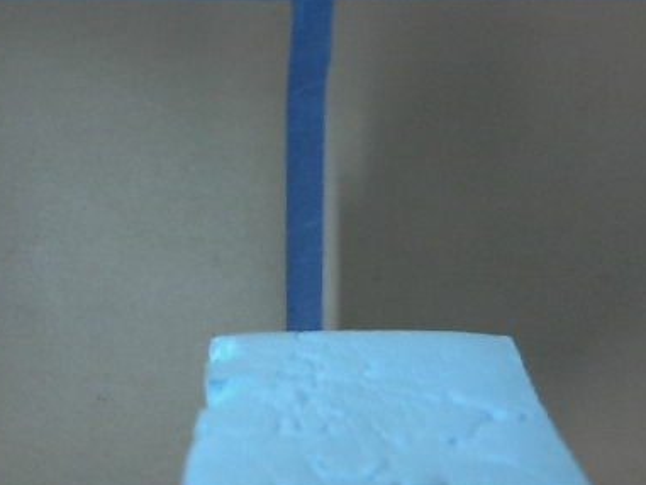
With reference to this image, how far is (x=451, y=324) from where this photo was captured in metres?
0.212

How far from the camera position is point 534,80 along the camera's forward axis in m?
0.192

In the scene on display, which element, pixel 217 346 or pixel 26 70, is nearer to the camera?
pixel 217 346

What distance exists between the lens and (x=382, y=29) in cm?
19.2

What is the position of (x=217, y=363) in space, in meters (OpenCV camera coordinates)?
(-0.018, 0.021, 0.139)

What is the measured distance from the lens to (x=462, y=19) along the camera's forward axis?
7.46 inches

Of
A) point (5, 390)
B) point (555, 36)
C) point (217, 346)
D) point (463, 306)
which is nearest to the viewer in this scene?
point (217, 346)

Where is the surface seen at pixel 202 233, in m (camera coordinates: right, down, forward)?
(-0.032, -0.003, 0.211)

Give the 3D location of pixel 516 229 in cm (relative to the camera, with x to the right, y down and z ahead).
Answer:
(4.9, -0.3, 20.3)

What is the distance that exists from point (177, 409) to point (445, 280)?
0.278ft

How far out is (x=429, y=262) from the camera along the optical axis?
20.7cm

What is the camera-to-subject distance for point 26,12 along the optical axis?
19.8 centimetres

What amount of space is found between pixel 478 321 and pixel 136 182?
98 millimetres

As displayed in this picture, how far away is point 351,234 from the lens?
0.207 m

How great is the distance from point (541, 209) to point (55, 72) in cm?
13.0

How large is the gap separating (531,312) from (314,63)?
86 millimetres

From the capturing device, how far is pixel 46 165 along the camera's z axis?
0.209m

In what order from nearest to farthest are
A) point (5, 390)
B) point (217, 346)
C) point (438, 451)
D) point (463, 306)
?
1. point (438, 451)
2. point (217, 346)
3. point (463, 306)
4. point (5, 390)

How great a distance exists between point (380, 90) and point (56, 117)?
0.279 ft

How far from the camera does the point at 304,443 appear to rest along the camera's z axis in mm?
119

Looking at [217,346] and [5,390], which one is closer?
[217,346]

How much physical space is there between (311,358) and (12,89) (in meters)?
0.119

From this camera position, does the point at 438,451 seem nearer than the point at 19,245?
Yes
